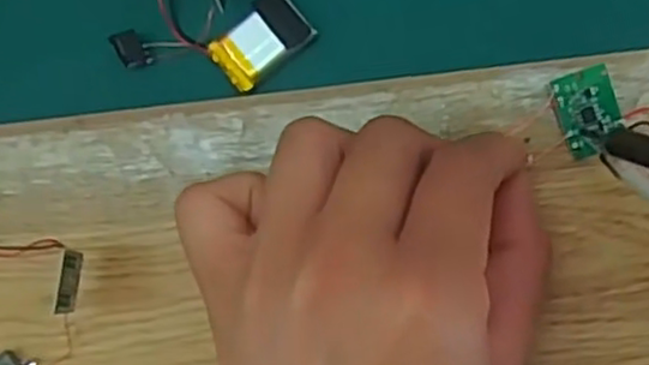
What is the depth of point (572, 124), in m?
0.247
